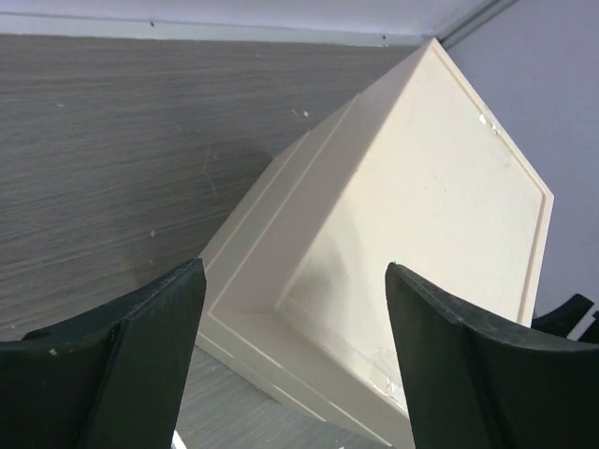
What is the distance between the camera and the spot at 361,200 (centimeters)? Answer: ~18.9 cm.
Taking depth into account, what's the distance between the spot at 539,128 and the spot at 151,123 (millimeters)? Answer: ~676 mm.
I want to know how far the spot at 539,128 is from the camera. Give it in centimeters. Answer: ~67.8 cm.
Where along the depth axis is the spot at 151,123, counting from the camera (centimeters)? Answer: ~38.0 cm.
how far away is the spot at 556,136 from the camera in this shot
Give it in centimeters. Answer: ~66.0 cm.
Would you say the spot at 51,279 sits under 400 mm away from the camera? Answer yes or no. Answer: Yes.
